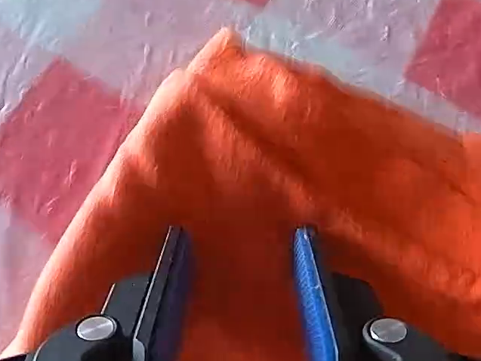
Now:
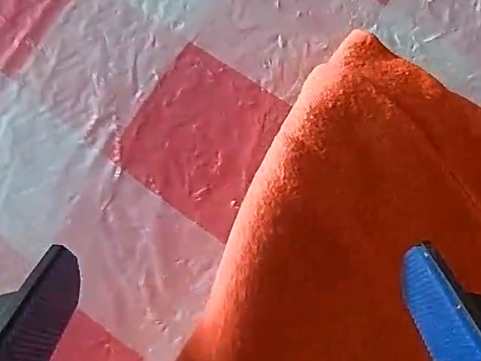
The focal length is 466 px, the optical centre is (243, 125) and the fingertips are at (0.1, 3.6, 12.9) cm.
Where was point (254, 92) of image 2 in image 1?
[115, 99]
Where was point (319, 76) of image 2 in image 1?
[173, 77]
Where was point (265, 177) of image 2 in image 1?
[103, 181]
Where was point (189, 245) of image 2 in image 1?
[36, 258]
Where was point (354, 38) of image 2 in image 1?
[217, 38]
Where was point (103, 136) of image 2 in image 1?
out of view
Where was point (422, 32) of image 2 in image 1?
[303, 30]
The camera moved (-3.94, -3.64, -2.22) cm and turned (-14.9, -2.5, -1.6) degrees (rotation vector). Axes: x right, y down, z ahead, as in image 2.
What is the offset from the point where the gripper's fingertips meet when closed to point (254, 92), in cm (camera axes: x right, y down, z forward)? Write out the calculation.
Same point in image 1: (115, 99)
Lens distortion: small
Without the rotation = (115, 99) rotated by (14.9, 2.5, 1.6) degrees = (133, -30)
Shift in y = -30 - 92 = -122 px
Pixels from centre = -30 - 125 = -155 px
Depth = (focal length * move down - pixels from centre * move ahead) / shift = (466 * (-3.64) - (-155) * (-2.22)) / (-122) = (-1696.24 - 344.1) / (-122) = -2040.34 / (-122) = 16.7 cm
Right of the camera = (x - centre x) * depth / focal length = (254 - 243) * 16.7 / 466 = 0.4 cm
Down from the camera = (y - centre y) * depth / focal length = (92 - 125) * 16.7 / 466 = -1.2 cm
From the fingertips = (right, down, depth) - fingertips = (0.4, -1.2, 16.7) - (0.1, 3.6, 12.9) = (0.3, -4.8, 3.8) cm
Would the fingertips close on that exact spot? no
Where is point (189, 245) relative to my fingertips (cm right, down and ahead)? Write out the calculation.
Same point in image 1: (36, 258)
Lens distortion: too large to triangulate
Depth by eye: about 15.9 cm
Right of the camera = (x - centre x) * depth / focal length = (189 - 243) * 15.9 / 466 = -1.8 cm
Down from the camera = (y - centre y) * depth / focal length = (245 - 125) * 15.9 / 466 = 4.1 cm
From the fingertips = (right, down, depth) - fingertips = (-1.8, 4.1, 15.9) - (0.1, 3.6, 12.9) = (-1.9, 0.5, 3.0) cm
Would the fingertips close on that exact spot? no
